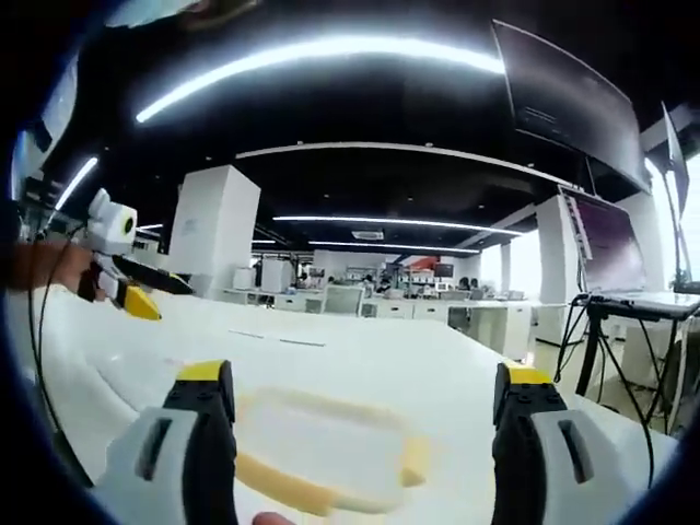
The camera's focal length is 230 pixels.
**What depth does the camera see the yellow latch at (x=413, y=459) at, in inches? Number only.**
5.9

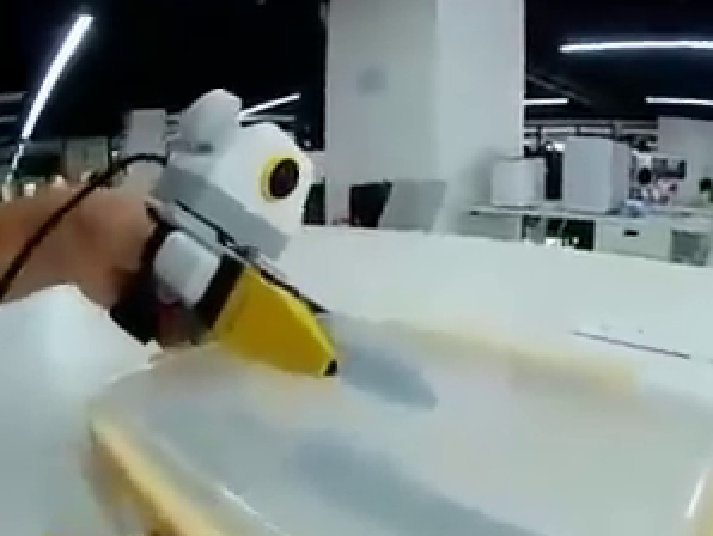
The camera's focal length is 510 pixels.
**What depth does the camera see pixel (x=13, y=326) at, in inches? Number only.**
23.6

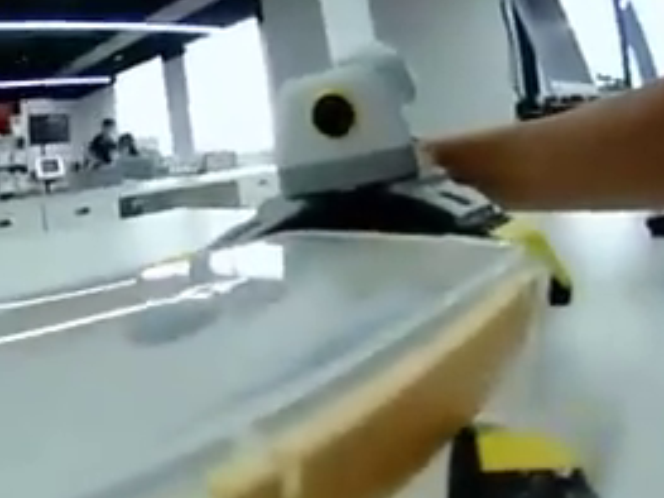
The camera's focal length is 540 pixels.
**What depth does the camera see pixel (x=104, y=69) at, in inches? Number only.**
208.7

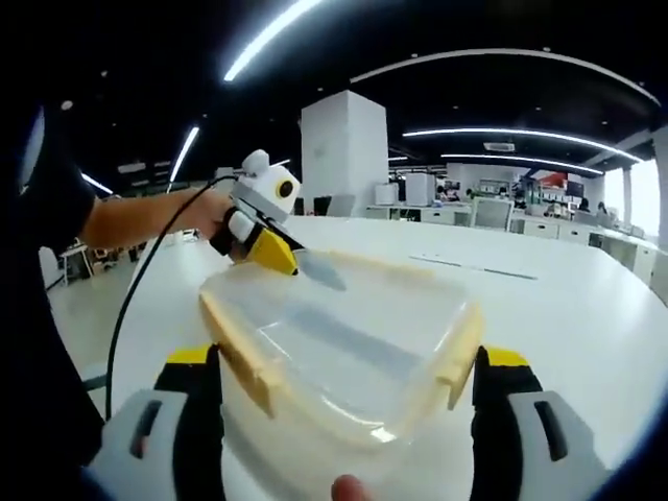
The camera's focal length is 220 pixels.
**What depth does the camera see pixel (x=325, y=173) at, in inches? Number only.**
128.4

